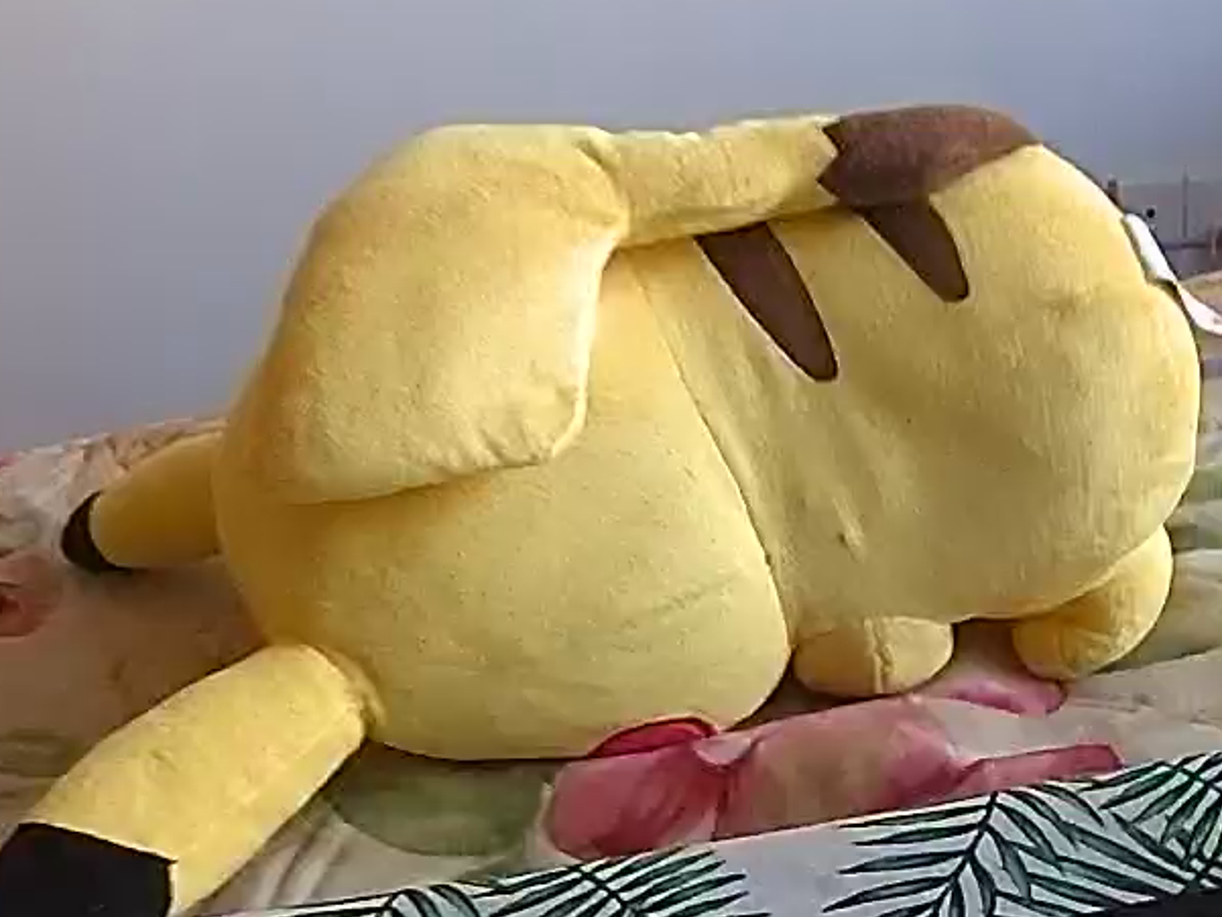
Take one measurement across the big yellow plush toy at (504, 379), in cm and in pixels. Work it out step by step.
Physical size: about 22.4 cm
Edges: (435, 133), (604, 736)
Size in pixels = sqrt((604 - 435)^2 + (736 - 133)^2) = 626 px
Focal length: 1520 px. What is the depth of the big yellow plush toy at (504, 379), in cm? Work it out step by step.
Depth = focal length * physical size / size in pixels = 1520 * 22.4 / 626 = 54.4 cm
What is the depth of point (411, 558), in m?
0.494
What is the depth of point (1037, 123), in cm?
151.0
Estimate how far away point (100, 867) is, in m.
0.438
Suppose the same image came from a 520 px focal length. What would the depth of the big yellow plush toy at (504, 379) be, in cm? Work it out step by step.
Depth = focal length * physical size / size in pixels = 520 * 22.4 / 626 = 18.6 cm
